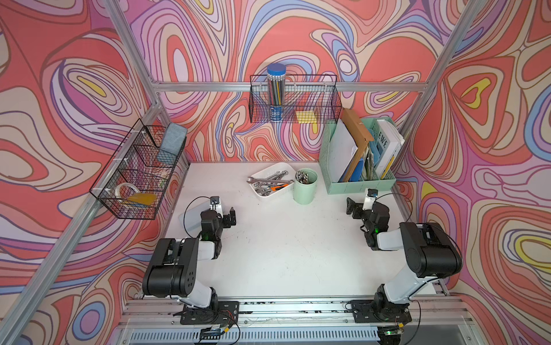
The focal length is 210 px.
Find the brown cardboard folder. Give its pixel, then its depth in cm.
(362, 138), 84.6 cm
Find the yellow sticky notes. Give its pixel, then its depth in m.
(307, 116), 0.922 m
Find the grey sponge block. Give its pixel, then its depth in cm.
(174, 139), 82.5 cm
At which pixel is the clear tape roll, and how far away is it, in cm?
(117, 194), 66.7 cm
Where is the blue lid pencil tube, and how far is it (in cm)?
(275, 98), 79.3 cm
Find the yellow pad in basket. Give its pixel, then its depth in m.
(146, 198), 0.685 m
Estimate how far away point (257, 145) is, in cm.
118.1
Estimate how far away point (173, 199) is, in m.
1.113
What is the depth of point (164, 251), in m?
0.488
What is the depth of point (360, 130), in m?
0.878
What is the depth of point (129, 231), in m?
0.804
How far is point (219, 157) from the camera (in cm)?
123.5
